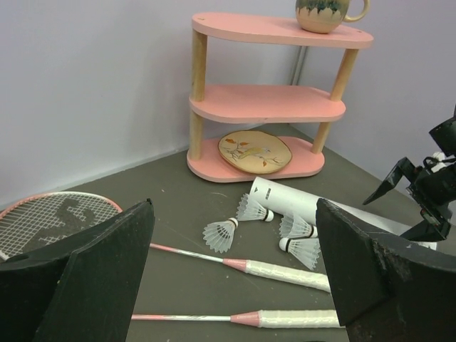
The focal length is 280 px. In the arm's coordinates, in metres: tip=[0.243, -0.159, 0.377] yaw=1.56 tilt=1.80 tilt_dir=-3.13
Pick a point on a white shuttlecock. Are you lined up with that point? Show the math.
White shuttlecock: at (219, 233)
Spot straight below the gripper: below the picture
Error right in the picture ~ 0.000 m
Error up in the picture ~ 0.258 m
Picture right, in the arm's axes = (cos(yaw), sin(yaw)) = (cos(1.56), sin(1.56)) = (0.011, 1.000)
Picture up, in the arm's axes = (-sin(yaw), cos(yaw)) = (-1.000, 0.011)
Move = error right * picture right + error up * picture up = 0.000 * (0.011, 1.000) + 0.258 * (-1.000, 0.011) = (-0.258, 0.003) m
Target = tip + move = (0.243, -0.159) + (-0.258, 0.003) = (-0.015, -0.156) m
Distance to move = sqrt((-0.258)**2 + 0.003**2) = 0.258 m
Lined up (within 0.02 m)? 0.258 >= 0.02, so no
